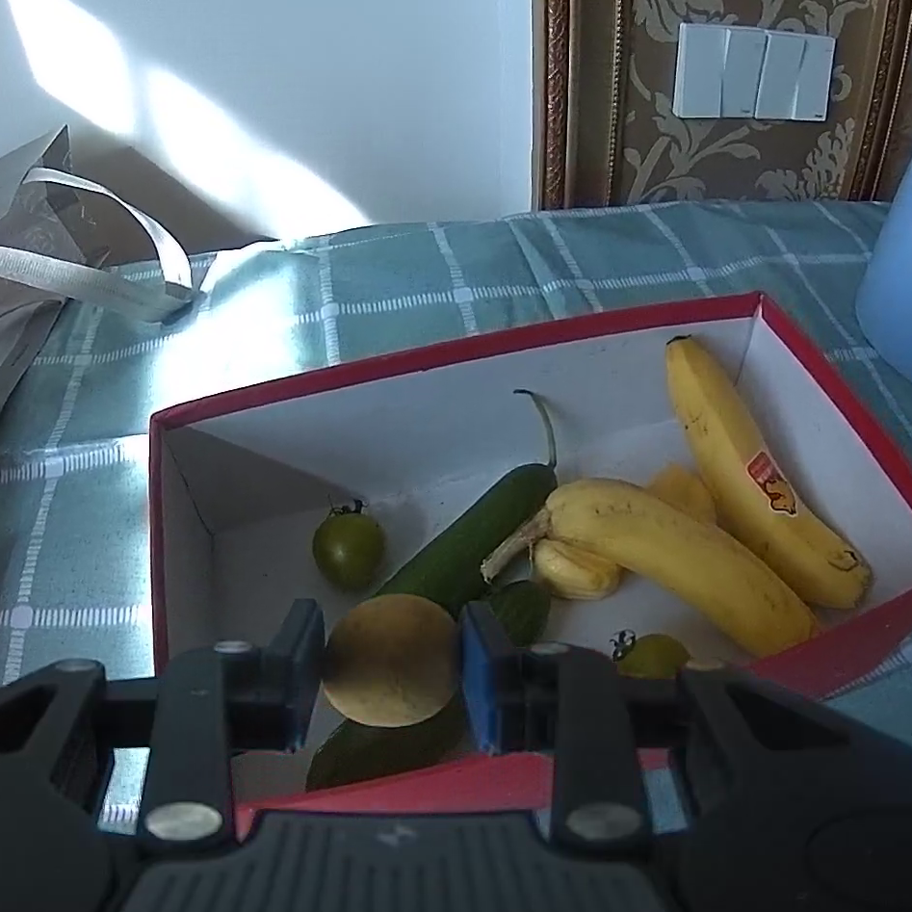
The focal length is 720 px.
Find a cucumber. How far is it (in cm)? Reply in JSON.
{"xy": [467, 549], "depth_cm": 31.1}
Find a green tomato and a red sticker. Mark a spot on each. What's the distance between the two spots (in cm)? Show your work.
Green tomato: at (349, 544), depth: about 32.4 cm
Red sticker: at (770, 486), depth: about 30.7 cm
Gap across the image: about 20.1 cm
Depth gap = 32.4 - 30.7 = 1.7 cm
Straight-line distance = sqrt(gap across the image^2 + depth gap^2) = sqrt(20.1^2 + 1.7^2) = 20.2 cm
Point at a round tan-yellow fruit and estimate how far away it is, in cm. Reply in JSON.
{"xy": [390, 662], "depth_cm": 13.4}
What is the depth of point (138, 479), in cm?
39.4
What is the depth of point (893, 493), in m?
0.256
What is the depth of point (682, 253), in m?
0.504
